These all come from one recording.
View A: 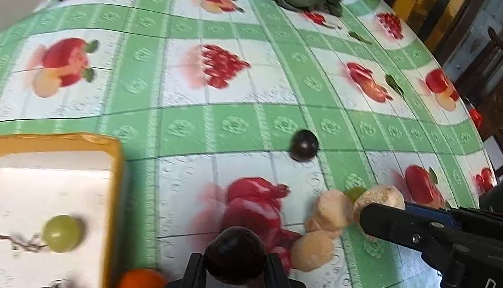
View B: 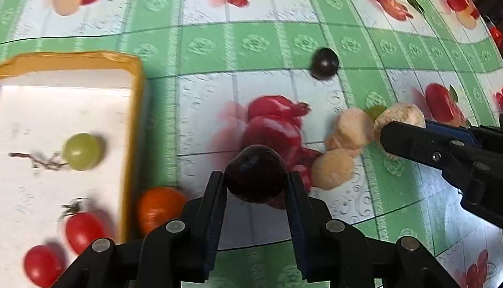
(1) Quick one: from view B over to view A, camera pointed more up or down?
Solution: up
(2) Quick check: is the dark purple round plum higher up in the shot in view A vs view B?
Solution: no
